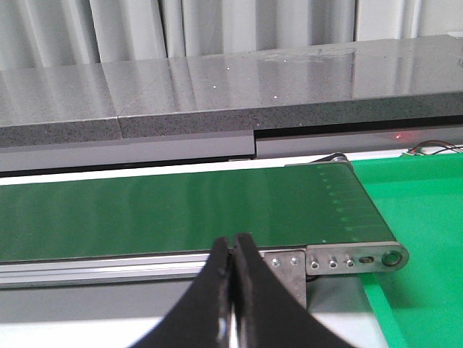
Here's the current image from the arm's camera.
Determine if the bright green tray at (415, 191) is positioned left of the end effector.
nope
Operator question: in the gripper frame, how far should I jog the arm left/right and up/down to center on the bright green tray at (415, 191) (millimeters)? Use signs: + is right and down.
240, 127
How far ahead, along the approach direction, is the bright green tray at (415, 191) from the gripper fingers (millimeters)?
334
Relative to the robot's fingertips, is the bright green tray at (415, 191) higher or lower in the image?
higher
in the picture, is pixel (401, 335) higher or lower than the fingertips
lower
